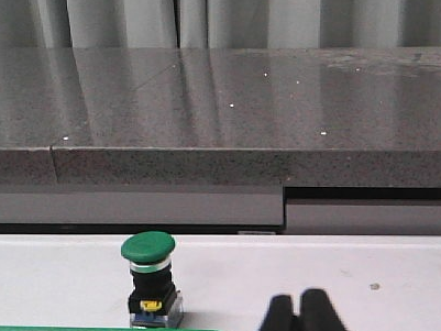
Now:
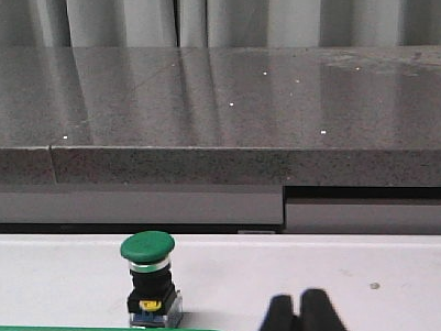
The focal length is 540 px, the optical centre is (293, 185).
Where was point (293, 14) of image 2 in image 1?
[293, 16]
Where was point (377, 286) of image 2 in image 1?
[378, 286]
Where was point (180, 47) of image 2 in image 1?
[181, 48]
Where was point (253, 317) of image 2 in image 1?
[253, 317]
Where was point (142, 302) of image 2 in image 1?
[143, 303]
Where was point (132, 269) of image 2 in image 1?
[133, 270]
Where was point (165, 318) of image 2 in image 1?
[166, 318]
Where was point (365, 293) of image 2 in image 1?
[365, 293]
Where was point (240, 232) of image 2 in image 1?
[240, 233]
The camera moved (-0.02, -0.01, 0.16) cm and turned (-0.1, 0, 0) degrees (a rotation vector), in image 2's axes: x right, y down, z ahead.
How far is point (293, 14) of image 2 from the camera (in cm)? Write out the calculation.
Match in image 1: (293, 16)
Lens distortion: small
Without the rotation = (293, 16) rotated by (0.1, 0, 0) degrees = (293, 15)
Disparity in y = 15 − 14 = 1 px, too small to triangulate
Depth by eye ≈ 95.5 cm
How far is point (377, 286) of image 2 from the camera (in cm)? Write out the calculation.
Match in image 1: (378, 286)
Lens distortion: small
Without the rotation = (378, 286) rotated by (0.1, 0, 0) degrees = (378, 285)
Disparity in x = 378 − 377 = 1 px, too small to triangulate
Depth by eye ≈ 47.1 cm
